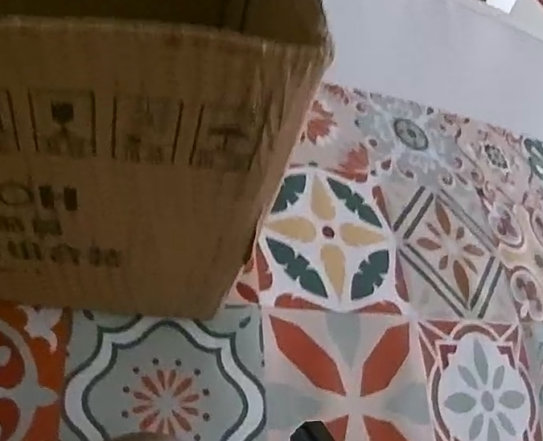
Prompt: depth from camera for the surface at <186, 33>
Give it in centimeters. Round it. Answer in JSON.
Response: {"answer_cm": 10}

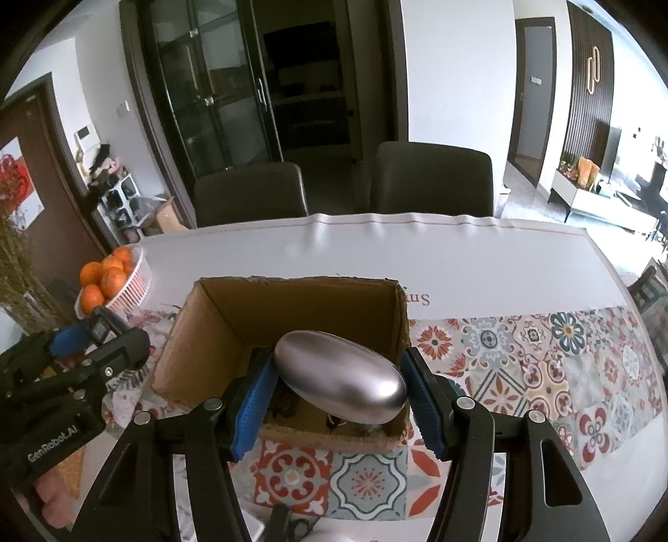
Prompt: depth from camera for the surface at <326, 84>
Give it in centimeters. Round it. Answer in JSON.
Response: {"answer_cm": 203}

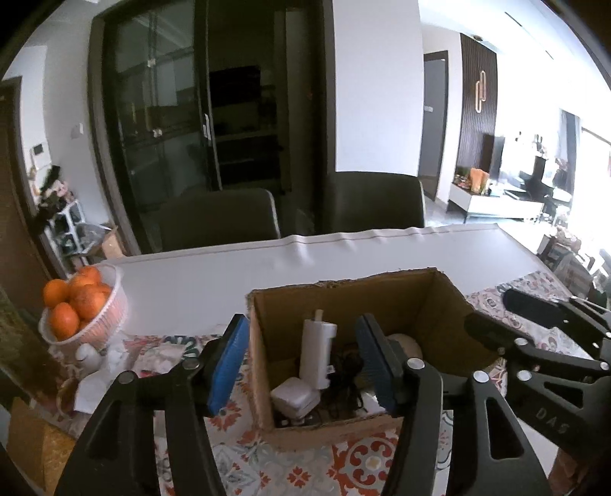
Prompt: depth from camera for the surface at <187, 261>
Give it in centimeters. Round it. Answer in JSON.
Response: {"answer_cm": 55}

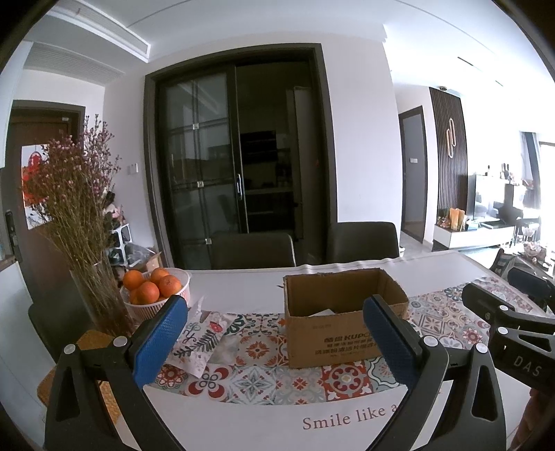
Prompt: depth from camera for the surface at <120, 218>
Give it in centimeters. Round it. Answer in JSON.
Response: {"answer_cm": 159}

